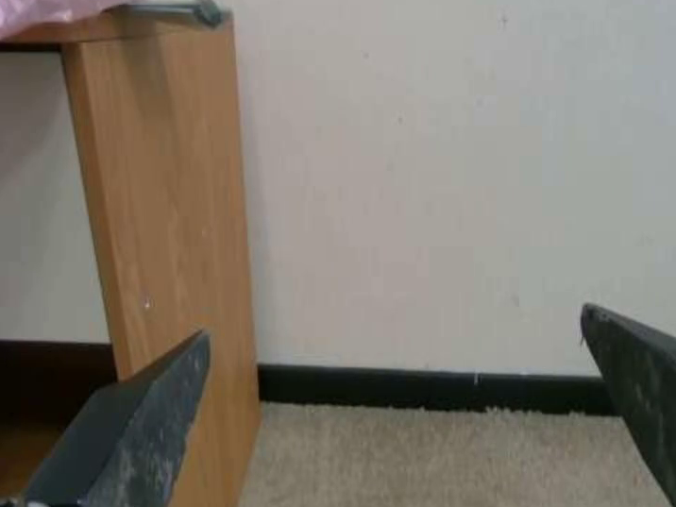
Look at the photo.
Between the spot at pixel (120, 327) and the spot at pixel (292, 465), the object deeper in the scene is the spot at pixel (292, 465).
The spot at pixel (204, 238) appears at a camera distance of 48 cm.
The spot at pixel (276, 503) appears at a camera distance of 61 cm.
